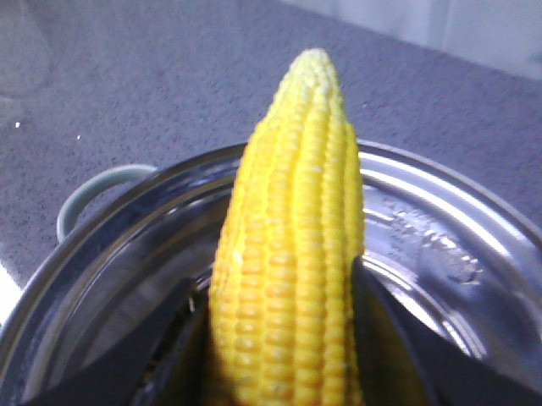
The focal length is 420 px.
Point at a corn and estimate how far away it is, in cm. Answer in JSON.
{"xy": [283, 350], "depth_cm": 8.3}
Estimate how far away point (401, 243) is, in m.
0.223
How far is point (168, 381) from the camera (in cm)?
6.9
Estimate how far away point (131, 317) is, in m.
0.212
